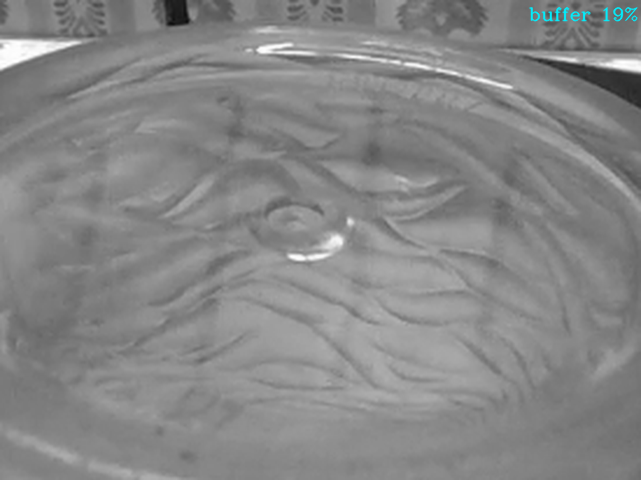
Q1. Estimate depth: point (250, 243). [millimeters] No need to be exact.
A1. 112 mm

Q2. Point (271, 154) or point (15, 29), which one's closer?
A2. Point (271, 154)

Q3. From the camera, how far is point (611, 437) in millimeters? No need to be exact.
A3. 65 mm

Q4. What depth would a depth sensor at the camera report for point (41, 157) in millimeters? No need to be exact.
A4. 103 mm

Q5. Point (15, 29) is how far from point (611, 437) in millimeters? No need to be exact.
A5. 536 mm

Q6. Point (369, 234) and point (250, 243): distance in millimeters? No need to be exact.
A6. 15 mm

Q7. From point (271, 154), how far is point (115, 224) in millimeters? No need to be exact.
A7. 23 mm

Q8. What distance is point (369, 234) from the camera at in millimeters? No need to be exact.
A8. 113 mm

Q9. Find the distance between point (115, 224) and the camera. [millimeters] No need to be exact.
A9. 107 mm

